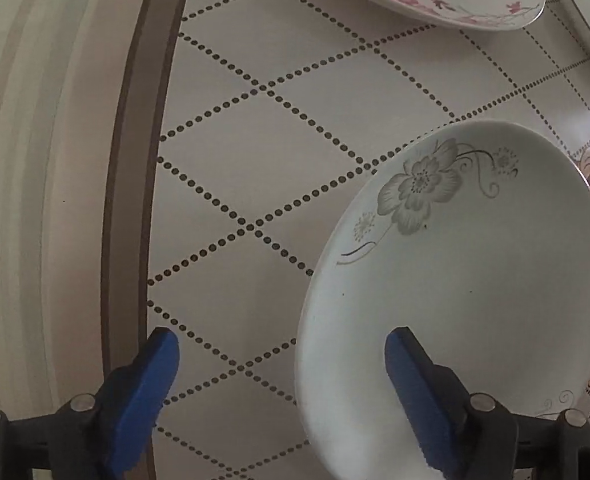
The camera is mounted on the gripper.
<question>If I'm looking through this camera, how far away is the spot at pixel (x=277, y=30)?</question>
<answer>140 mm</answer>
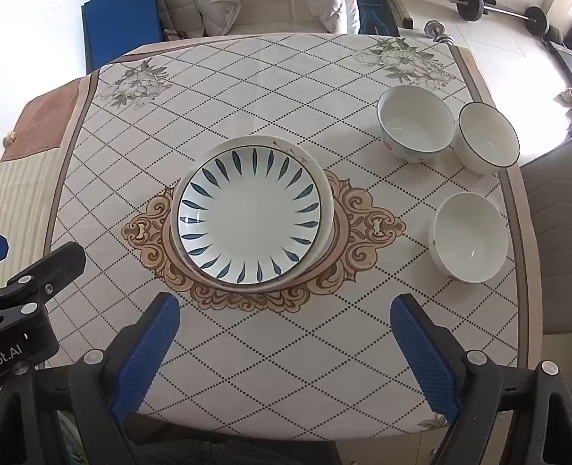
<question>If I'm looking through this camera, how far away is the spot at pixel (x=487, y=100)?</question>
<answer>411 mm</answer>
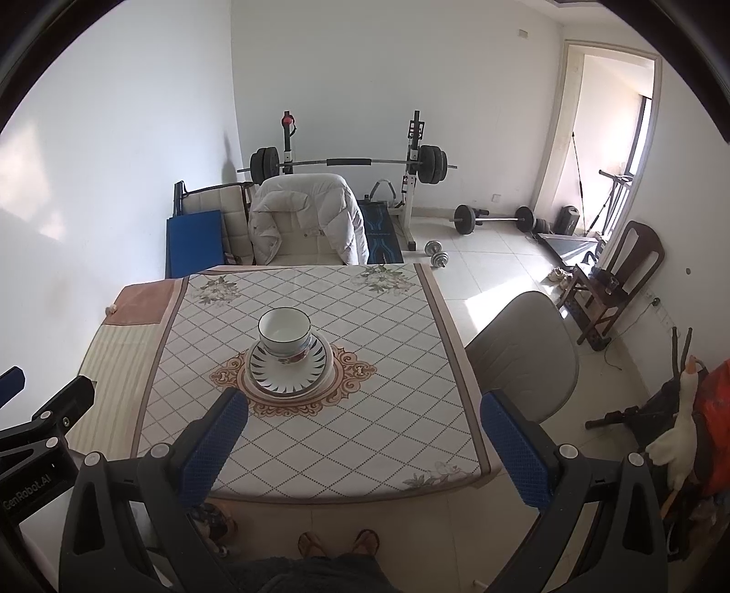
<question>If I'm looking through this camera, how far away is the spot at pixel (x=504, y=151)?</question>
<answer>2180 mm</answer>
